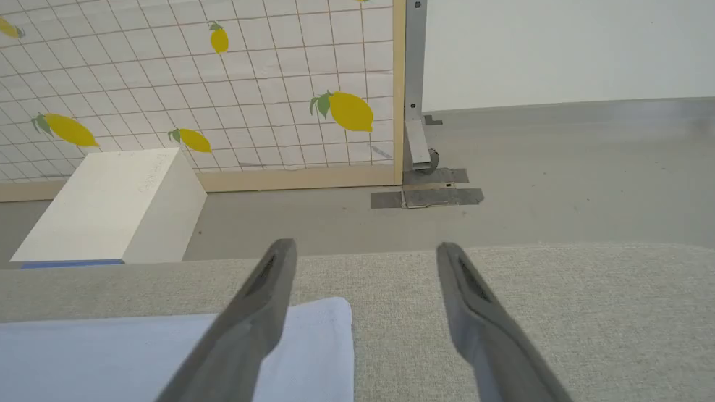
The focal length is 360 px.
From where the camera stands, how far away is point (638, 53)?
80.3 centimetres

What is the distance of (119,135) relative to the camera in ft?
2.48

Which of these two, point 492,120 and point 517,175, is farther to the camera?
point 492,120

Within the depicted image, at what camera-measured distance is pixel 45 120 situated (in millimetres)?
724

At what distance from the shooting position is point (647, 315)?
0.24m

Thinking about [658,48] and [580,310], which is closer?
[580,310]

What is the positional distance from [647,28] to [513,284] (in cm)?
83.3

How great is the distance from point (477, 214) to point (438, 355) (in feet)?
1.94

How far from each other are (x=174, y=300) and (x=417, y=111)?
29.83 inches

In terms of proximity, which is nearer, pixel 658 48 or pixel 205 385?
pixel 205 385

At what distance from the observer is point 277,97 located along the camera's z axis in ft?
2.25

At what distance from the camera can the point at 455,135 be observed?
0.98 metres

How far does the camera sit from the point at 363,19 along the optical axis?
0.58 metres

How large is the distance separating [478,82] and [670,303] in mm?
715

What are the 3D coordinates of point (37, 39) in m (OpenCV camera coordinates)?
(-0.556, -0.282, 0.602)

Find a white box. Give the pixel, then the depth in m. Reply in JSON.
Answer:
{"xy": [114, 208], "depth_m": 0.659}

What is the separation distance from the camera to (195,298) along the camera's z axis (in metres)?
0.27

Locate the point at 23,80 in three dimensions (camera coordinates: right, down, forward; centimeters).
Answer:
(-63.7, -23.1, 65.7)
